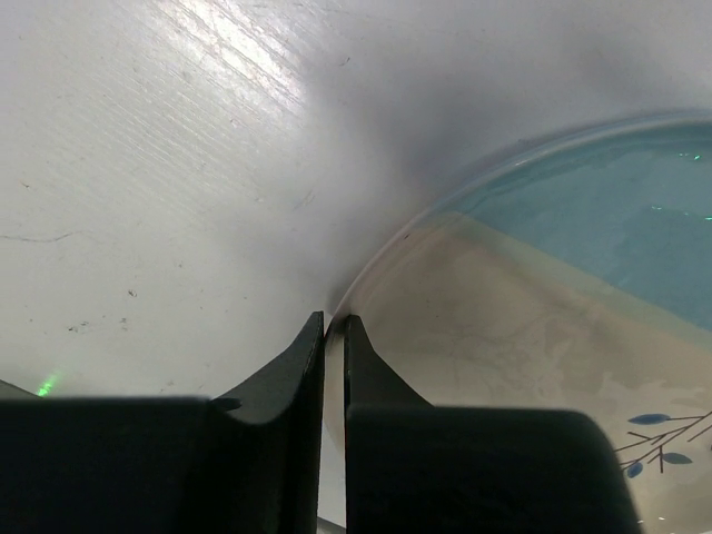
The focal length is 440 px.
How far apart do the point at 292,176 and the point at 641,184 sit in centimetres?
10.1

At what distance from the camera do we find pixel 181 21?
11.1 cm

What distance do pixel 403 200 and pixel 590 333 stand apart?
0.082 metres

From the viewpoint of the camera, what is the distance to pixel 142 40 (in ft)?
0.377

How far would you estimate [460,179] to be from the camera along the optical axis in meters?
0.128

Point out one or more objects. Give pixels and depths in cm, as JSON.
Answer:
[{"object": "plate", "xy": [534, 300], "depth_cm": 14.6}]

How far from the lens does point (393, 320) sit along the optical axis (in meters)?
0.157

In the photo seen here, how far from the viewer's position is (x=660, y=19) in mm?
103

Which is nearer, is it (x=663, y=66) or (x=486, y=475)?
(x=486, y=475)

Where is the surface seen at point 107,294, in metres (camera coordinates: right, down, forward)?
(-0.095, 0.009, 0.167)

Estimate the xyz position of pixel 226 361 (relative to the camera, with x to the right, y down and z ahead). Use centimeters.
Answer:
(-5.4, 3.8, 18.2)

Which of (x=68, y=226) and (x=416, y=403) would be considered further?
(x=68, y=226)

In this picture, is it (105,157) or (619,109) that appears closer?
(619,109)

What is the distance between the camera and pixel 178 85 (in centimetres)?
12.1

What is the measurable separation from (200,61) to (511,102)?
0.277 ft

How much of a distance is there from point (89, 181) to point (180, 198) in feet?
0.099

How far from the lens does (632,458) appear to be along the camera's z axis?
186mm

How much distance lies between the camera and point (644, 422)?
0.172 meters
